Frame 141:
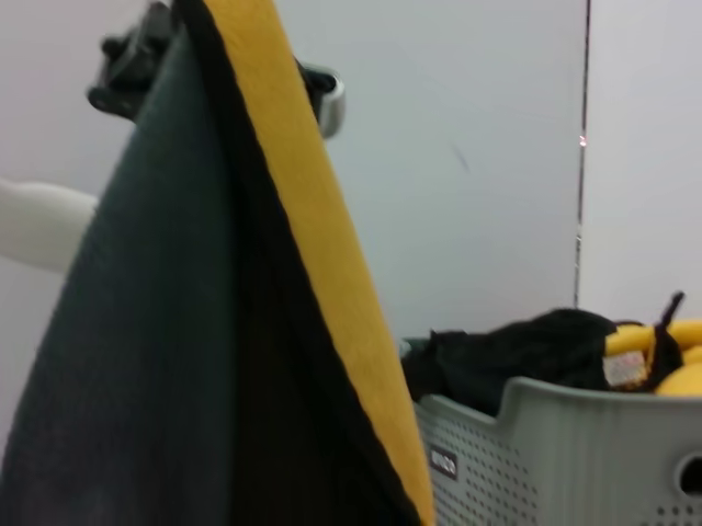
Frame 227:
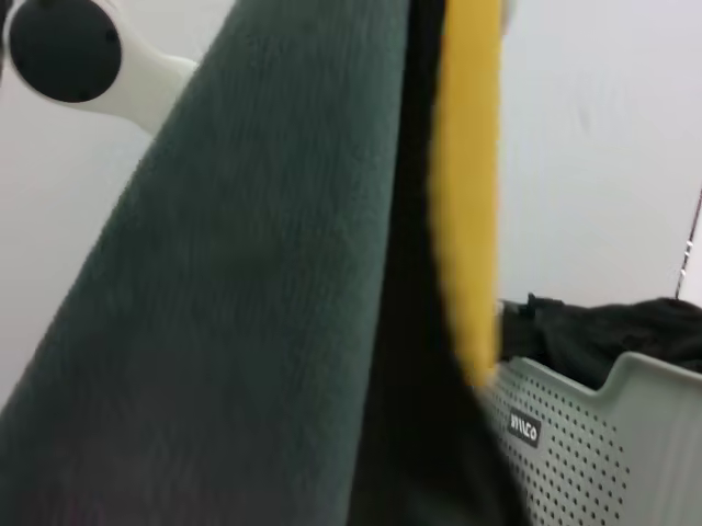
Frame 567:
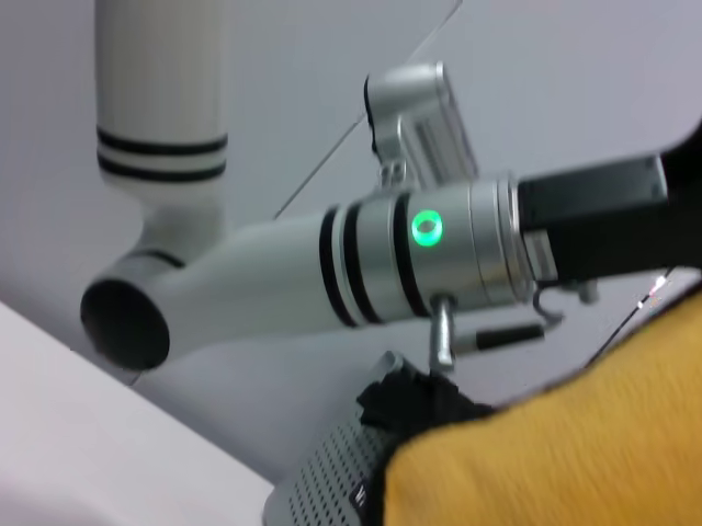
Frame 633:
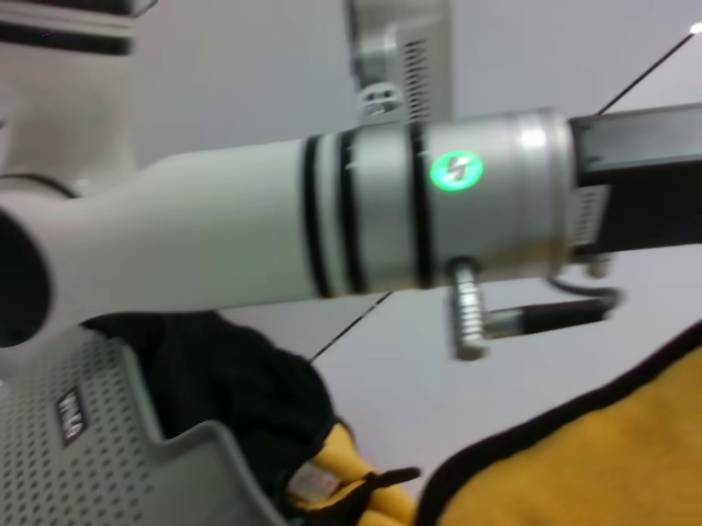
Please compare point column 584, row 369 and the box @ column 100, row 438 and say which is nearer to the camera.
the box @ column 100, row 438
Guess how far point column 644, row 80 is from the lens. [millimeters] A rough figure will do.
755 millimetres
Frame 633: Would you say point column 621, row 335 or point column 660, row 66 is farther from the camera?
point column 660, row 66
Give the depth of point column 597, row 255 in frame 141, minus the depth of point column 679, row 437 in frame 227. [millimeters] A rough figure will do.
429 millimetres
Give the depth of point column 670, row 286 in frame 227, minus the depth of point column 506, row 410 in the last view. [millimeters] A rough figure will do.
224 millimetres
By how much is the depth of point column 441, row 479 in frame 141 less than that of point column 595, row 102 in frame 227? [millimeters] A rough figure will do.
214 millimetres
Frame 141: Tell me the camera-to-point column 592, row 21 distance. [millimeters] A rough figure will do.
828 millimetres
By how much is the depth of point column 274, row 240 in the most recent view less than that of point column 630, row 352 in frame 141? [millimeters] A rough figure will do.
275 millimetres
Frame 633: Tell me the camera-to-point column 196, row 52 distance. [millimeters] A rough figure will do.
635 millimetres
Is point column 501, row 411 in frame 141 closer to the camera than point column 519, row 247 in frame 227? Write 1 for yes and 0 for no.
1
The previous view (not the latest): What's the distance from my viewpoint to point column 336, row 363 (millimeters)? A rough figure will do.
747 millimetres
